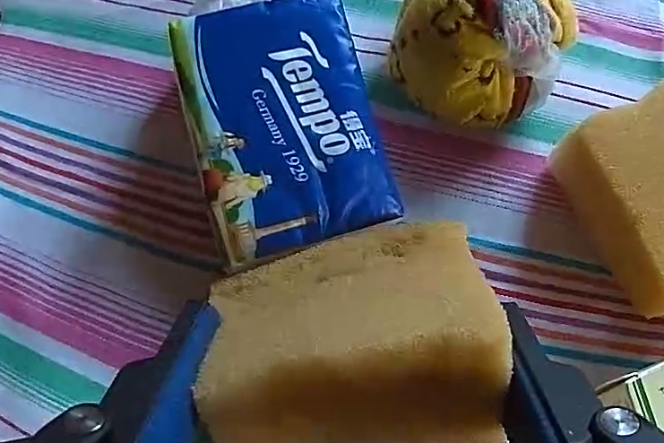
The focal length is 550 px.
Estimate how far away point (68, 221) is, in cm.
17.0
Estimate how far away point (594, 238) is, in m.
0.17
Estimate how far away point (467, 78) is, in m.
0.16
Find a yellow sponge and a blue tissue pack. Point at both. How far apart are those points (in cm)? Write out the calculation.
Yellow sponge: pixel (655, 183), depth ≈ 14.4 cm
Blue tissue pack: pixel (271, 82), depth ≈ 15.7 cm
Gap in the image plane ≈ 11.6 cm
Depth gap = 15.7 - 14.4 = 1.3 cm
Distance = √(gap in the image plane² + depth gap²) = √(11.6² + 1.3²) = 11.7 cm
